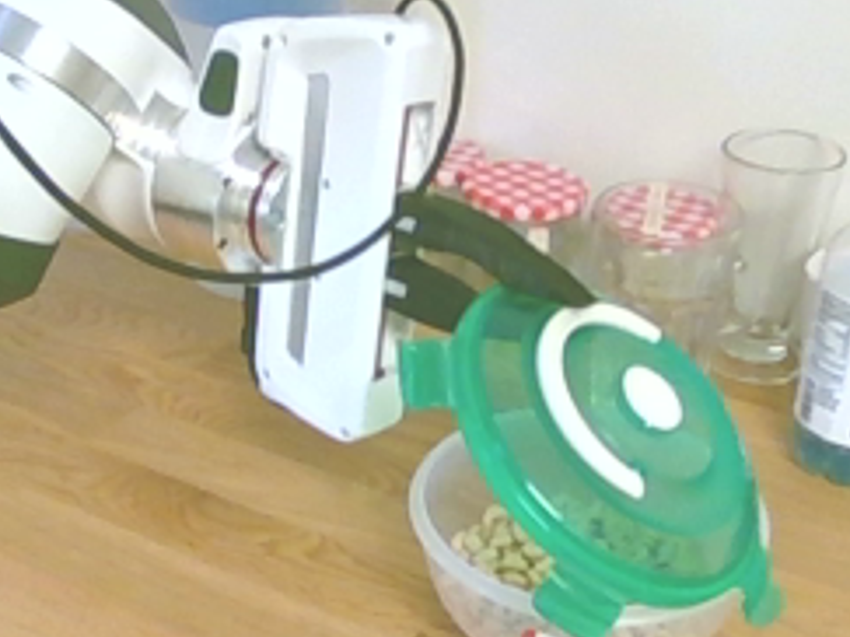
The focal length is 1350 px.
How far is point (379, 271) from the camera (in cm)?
61.8
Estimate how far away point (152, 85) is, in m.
0.653
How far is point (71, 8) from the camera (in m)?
0.607
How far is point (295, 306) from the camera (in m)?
0.655
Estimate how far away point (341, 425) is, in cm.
65.0
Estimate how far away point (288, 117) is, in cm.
62.3
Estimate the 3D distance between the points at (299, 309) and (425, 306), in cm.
7.5
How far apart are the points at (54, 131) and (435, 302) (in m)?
0.188
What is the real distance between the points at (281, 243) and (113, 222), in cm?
10.7
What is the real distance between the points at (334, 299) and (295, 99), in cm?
9.4
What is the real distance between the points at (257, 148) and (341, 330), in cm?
9.5
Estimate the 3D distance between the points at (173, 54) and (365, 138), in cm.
12.2
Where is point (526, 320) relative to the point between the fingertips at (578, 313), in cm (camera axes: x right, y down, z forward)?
-2.1, 0.3, 0.5
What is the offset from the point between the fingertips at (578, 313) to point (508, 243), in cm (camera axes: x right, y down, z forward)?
-2.8, -3.1, 1.7
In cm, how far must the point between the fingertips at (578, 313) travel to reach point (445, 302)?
6.3
